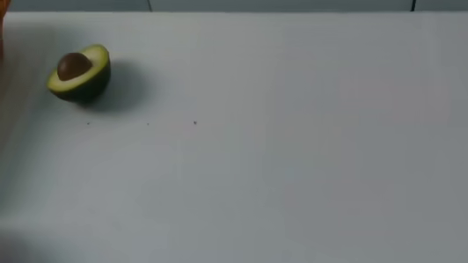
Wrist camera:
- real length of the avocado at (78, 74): 7.2 centimeters.
